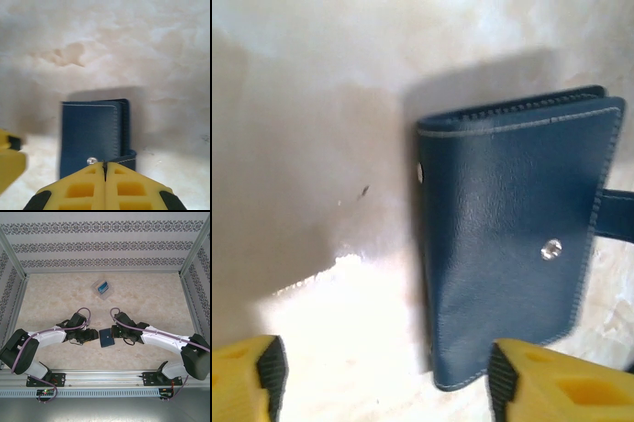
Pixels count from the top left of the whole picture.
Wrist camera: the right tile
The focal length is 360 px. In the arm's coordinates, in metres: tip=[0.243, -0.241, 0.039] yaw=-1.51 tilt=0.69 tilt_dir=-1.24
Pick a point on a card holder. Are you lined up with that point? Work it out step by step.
Card holder: at (513, 220)
Where the gripper would land if it went straight down: (335, 314)
Gap right in the picture ≈ 0.057 m
Gap up in the picture ≈ 0.026 m
Picture right, in the arm's axes = (cos(yaw), sin(yaw)) = (cos(-1.51), sin(-1.51)) = (0.061, -0.998)
Picture up, in the arm's axes = (-sin(yaw), cos(yaw)) = (0.998, 0.061)
Move = gap right × picture right + gap up × picture up = 0.057 × (0.061, -0.998) + 0.026 × (0.998, 0.061) = (0.029, -0.055) m
Goal = tip + move = (0.243, -0.241) + (0.029, -0.055) = (0.272, -0.296) m
Length of the move = √(0.029² + (-0.055)²) = 0.062 m
Lined up (within 0.02 m)? 0.062 ≥ 0.02, so no
